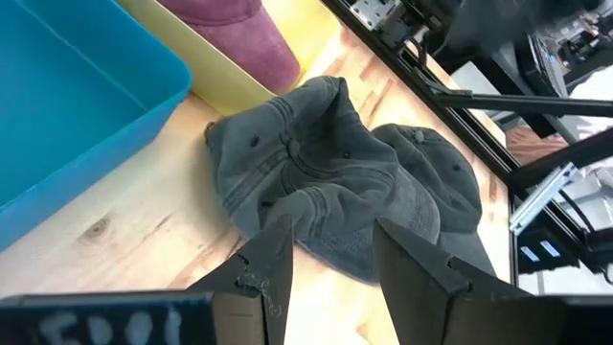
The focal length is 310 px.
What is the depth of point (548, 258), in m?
0.645
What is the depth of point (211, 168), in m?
0.273
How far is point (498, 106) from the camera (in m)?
0.515
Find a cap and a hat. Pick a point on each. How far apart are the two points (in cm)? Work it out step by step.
Cap: at (431, 158), depth ≈ 38.5 cm
Hat: at (305, 167), depth ≈ 28.6 cm
Offset across the image ≈ 15.7 cm
Depth offset = 38.5 − 28.6 = 9.9 cm
Total distance = √(offset across the image² + depth offset²) = √(15.7² + 9.9²) = 18.6 cm
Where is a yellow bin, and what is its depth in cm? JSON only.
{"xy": [224, 85], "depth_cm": 27.6}
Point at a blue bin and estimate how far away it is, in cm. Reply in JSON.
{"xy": [94, 80], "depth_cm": 25.1}
